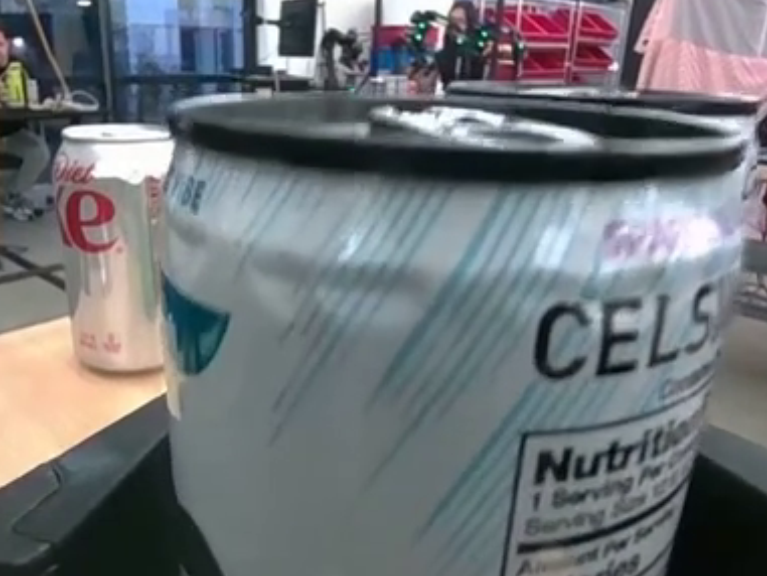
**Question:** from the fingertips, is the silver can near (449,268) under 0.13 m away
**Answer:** yes

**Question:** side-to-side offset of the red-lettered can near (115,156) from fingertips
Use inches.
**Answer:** left by 5 in

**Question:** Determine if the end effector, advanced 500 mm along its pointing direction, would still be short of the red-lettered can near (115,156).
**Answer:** no

